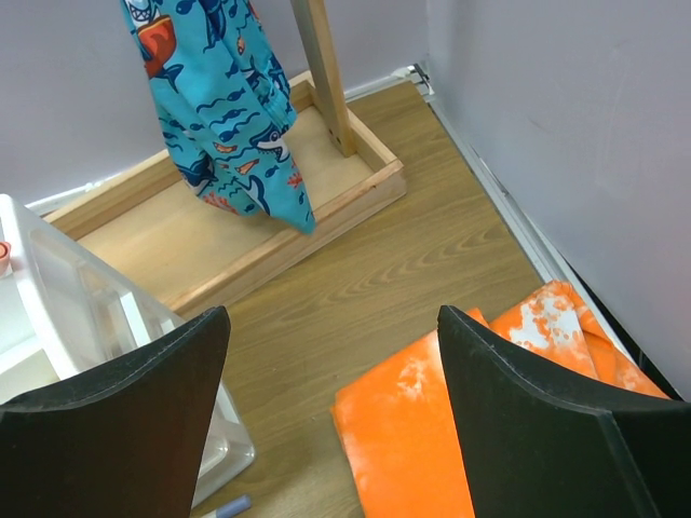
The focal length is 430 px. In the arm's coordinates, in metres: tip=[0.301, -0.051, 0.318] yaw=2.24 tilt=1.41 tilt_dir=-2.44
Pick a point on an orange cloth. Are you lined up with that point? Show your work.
Orange cloth: pixel (392, 416)
Spot straight below the gripper: (393, 433)
Gap right in the image ≈ 0.000 m
Gap up in the image ≈ 0.015 m
Image right, in the arm's axes = (cos(yaw), sin(yaw)) = (cos(2.24), sin(2.24)) = (-0.620, 0.784)
Image up, in the arm's axes = (-sin(yaw), cos(yaw)) = (-0.784, -0.620)
Move = gap right × image right + gap up × image up = 0.000 × (-0.620, 0.784) + 0.015 × (-0.784, -0.620) = (-0.012, -0.009) m
Goal = tip + move = (0.301, -0.051) + (-0.012, -0.009) = (0.289, -0.060) m
Distance to move = √((-0.012)² + (-0.009)²) = 0.015 m
Lined up (within 0.02 m)? 0.015 < 0.02, so yes
